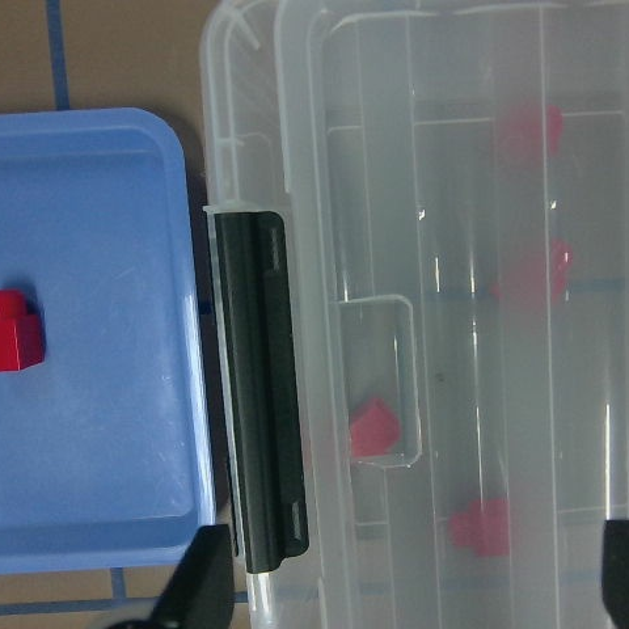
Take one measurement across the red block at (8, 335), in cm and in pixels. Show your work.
Actual span: about 5.7 cm
Edge pixels: (3, 289), (13, 371)
Span in pixels = sqrt((13 - 3)^2 + (371 - 289)^2) = 83 px
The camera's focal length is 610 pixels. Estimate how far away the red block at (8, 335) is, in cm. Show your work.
Depth = focal length * actual span / span in pixels = 610 * 5.7 / 83 = 41.9 cm
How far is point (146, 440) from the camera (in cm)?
44.4
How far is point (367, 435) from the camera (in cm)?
43.8
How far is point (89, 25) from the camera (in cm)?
40.0
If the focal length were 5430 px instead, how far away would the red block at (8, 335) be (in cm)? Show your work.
Depth = focal length * actual span / span in pixels = 5430 * 5.7 / 83 = 372.9 cm
